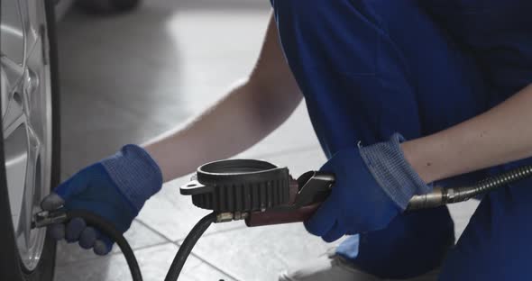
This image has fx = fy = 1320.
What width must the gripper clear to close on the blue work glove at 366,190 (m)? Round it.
0.1 meters

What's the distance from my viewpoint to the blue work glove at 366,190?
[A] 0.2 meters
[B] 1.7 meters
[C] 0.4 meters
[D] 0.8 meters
B

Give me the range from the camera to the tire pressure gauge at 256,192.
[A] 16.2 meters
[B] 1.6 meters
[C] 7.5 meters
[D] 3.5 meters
B

